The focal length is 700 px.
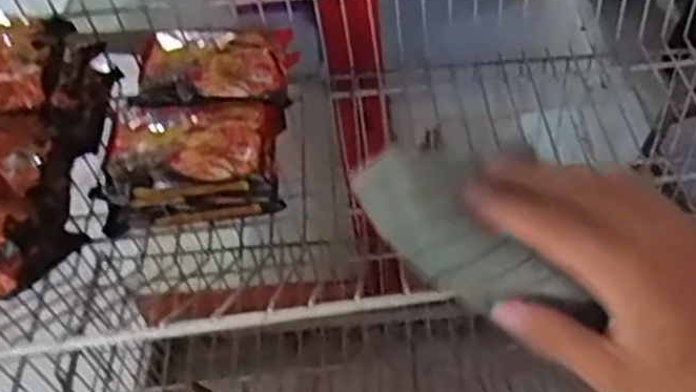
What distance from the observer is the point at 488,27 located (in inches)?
28.59

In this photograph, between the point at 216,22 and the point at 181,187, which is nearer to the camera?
the point at 181,187

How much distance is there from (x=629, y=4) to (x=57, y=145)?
564mm

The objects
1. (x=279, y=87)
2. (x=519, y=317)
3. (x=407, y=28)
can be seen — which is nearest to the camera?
(x=519, y=317)

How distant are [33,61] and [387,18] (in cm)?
32.3

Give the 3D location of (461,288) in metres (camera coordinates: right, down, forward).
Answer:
(0.054, 0.044, 0.327)

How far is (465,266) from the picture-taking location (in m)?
0.323

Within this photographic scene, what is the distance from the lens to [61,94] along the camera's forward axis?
66.3cm

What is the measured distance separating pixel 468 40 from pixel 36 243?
0.445 m

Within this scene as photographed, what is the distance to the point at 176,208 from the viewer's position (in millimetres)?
619

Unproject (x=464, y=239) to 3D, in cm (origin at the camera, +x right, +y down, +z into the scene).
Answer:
(5.5, 2.0, 32.2)

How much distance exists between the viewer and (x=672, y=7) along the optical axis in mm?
698

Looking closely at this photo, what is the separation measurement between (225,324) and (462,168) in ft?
0.509

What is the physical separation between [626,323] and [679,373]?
0.107ft

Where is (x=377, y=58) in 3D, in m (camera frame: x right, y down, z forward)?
(0.034, -0.149, 0.755)

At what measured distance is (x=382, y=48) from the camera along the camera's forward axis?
75.2 centimetres

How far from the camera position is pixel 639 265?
0.298 meters

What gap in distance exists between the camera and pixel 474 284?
32.6 cm

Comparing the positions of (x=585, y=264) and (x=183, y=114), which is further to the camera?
(x=183, y=114)

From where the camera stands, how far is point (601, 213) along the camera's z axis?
31.0 centimetres

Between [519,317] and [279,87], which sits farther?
[279,87]

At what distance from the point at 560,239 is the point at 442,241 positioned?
0.180 feet

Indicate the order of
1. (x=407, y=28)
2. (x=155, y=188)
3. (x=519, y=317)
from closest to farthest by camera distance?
1. (x=519, y=317)
2. (x=155, y=188)
3. (x=407, y=28)
